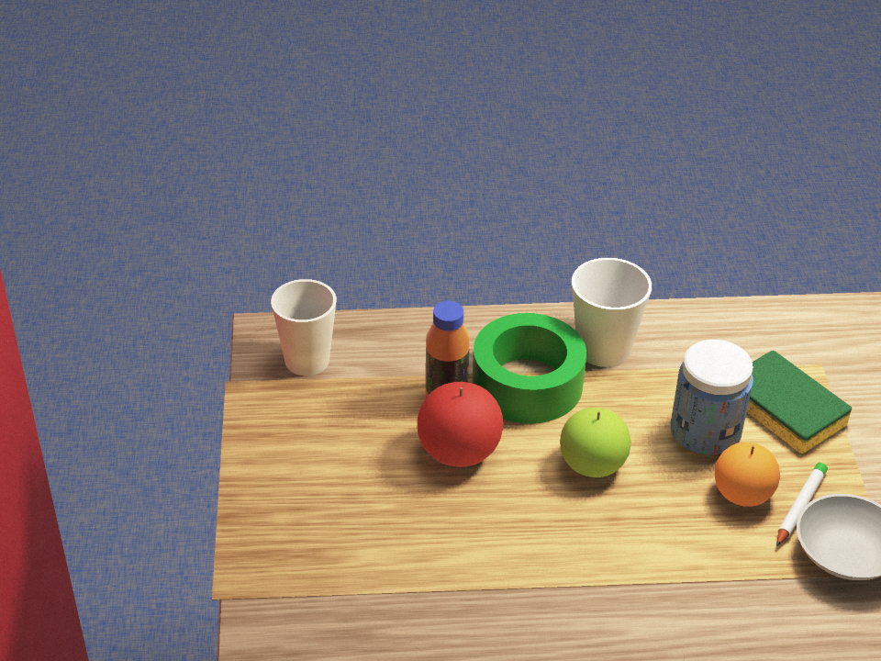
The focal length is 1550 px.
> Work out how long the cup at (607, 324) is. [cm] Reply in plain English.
End to end, the cup at (607, 324) spans about 11 centimeters.
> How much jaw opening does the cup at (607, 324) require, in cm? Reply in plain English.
To fit around the cup at (607, 324), the fingers should spread 7 centimeters.
